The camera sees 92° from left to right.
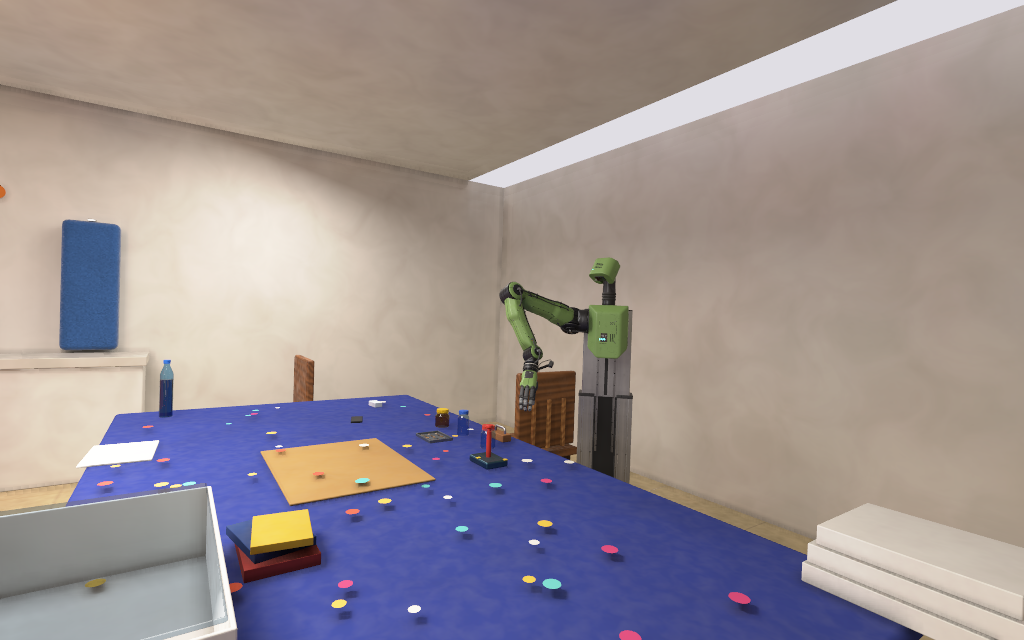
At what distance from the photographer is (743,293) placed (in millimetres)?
3488

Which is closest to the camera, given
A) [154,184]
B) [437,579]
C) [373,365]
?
[437,579]

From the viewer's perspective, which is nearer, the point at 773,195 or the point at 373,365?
the point at 773,195

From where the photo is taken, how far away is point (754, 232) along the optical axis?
343.1cm

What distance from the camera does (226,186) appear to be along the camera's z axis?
174.69 inches

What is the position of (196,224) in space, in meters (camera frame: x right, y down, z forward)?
(-2.764, -0.837, 4.318)

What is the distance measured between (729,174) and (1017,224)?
5.285 feet

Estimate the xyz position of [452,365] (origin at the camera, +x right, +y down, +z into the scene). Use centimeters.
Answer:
(-69.6, 53.3, 576.8)

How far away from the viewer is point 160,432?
227.6 centimetres

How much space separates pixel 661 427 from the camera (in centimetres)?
405.1

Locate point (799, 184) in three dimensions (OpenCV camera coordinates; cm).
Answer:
(186.0, -87.7, 318.8)

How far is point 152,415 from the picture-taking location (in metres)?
2.61

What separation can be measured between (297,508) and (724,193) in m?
3.43

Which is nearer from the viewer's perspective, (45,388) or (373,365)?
(45,388)

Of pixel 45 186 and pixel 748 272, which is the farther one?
pixel 45 186

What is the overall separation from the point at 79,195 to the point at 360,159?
2.31 meters

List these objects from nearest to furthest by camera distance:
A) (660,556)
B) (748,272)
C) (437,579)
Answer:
(437,579) → (660,556) → (748,272)

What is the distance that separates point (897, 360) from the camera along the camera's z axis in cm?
273.5

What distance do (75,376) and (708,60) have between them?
15.786 feet

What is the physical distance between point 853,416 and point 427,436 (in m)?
2.48

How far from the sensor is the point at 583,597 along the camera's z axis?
1.05m

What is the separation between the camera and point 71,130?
3842 millimetres

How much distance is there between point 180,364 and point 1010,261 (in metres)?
5.65
